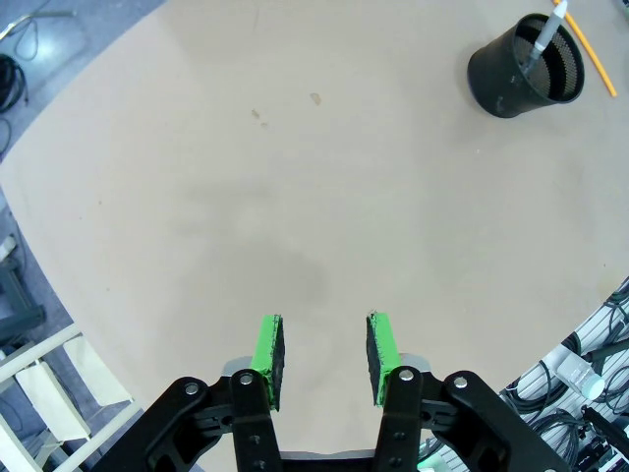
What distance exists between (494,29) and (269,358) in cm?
39.4

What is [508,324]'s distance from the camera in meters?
0.363

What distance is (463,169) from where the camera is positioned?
333 millimetres

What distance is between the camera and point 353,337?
0.360m

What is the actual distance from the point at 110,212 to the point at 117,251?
4.1 cm

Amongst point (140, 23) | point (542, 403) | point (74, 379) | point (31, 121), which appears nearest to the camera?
point (140, 23)

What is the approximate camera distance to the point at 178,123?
1.048 ft

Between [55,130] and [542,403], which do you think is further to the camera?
[542,403]

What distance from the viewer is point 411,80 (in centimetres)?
31.7

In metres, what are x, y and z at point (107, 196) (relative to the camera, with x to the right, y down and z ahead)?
(-0.217, -0.047, 0.329)

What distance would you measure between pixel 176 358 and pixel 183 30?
350mm

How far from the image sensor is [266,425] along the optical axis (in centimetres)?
8.8

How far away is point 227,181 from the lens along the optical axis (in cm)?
33.1

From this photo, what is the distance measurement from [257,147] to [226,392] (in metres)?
0.259

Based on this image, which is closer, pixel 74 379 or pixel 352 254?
pixel 352 254

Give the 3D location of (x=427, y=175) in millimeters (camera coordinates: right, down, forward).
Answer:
(111, -64, 334)

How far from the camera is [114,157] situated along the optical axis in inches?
12.70
